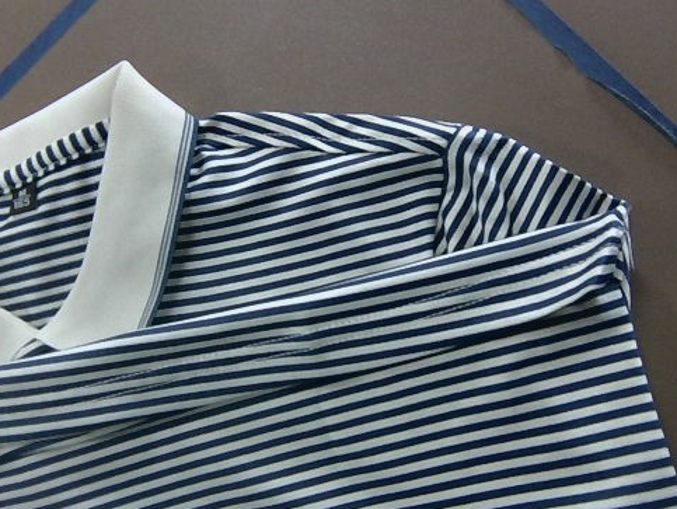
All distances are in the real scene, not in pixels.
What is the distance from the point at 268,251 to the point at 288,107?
6.5 centimetres

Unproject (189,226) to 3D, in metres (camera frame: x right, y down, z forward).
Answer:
(-0.064, -0.012, 0.283)

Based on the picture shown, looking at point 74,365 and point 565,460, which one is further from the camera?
point 74,365

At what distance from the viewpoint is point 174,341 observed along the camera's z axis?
10.55 inches

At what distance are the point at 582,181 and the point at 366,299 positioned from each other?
95 mm

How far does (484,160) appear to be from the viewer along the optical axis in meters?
0.255

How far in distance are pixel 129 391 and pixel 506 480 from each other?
156 mm

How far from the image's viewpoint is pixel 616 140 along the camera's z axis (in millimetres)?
253

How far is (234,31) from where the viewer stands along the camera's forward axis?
0.965ft

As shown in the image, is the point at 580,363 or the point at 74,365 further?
the point at 74,365

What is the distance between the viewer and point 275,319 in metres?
0.261

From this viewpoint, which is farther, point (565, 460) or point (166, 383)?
point (166, 383)

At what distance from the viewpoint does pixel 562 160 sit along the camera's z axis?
0.844ft

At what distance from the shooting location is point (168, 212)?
283 mm

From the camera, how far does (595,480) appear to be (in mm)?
240

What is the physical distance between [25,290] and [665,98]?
28.6 cm

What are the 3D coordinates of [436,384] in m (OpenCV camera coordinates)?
(0.039, 0.052, 0.255)

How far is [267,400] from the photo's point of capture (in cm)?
26.9

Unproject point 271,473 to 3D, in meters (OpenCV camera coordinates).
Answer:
(-0.027, 0.089, 0.265)

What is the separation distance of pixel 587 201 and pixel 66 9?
25.6 centimetres

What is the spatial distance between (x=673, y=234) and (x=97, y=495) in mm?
258
